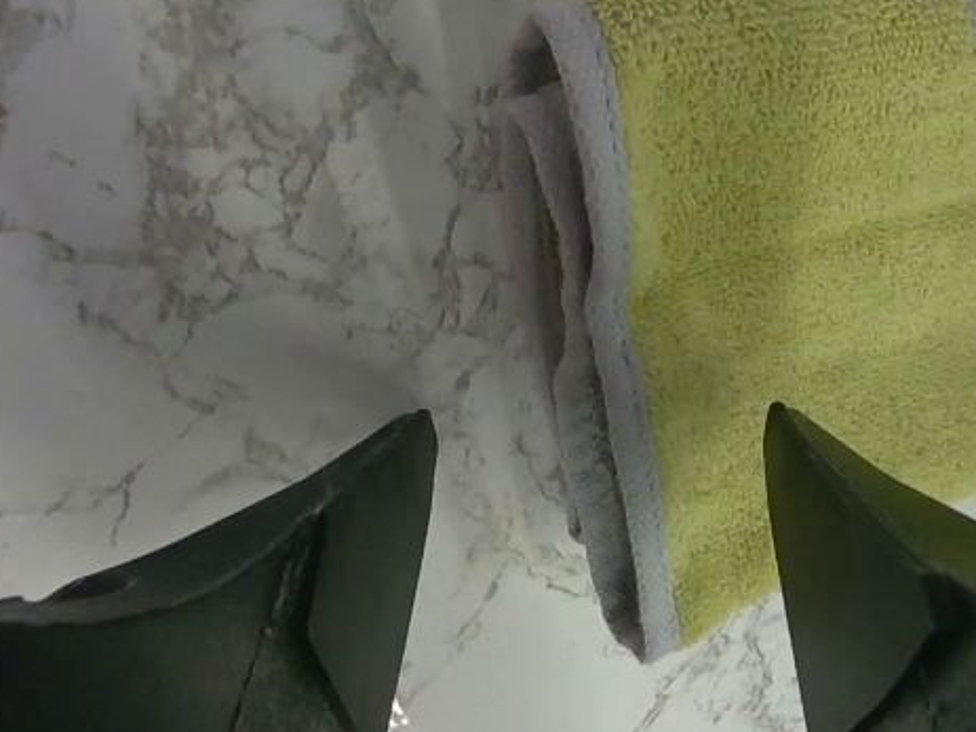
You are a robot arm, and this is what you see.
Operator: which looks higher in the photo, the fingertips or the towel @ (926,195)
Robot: the towel @ (926,195)
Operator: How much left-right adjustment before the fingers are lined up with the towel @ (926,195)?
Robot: 62 mm to the right
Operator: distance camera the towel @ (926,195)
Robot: ~154 mm
